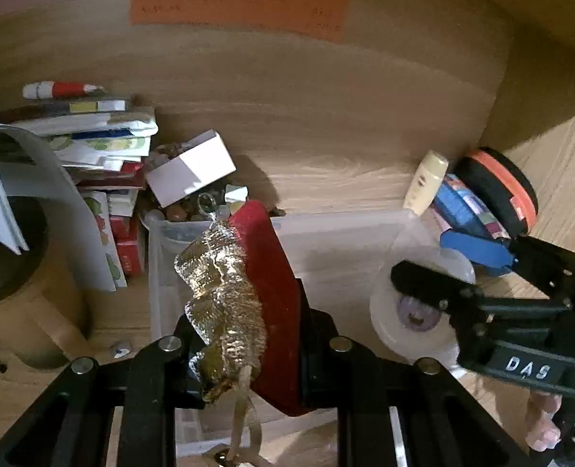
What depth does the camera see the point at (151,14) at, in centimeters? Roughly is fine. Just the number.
19

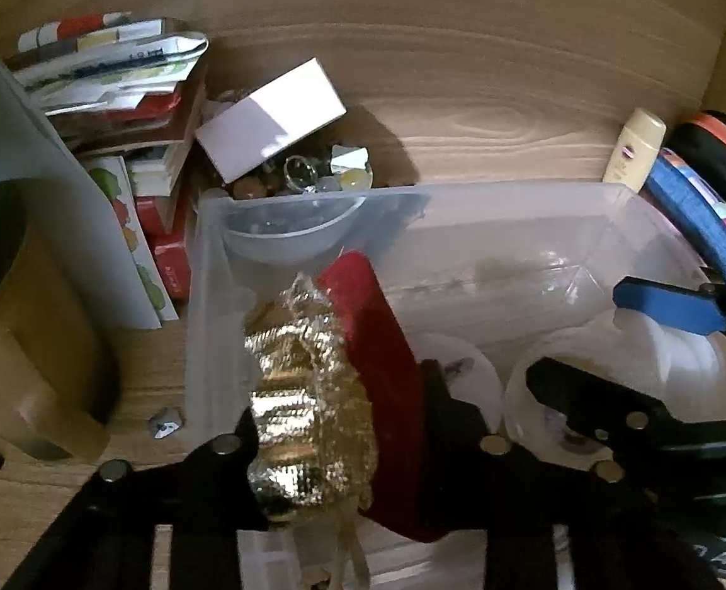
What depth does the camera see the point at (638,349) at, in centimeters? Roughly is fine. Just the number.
13

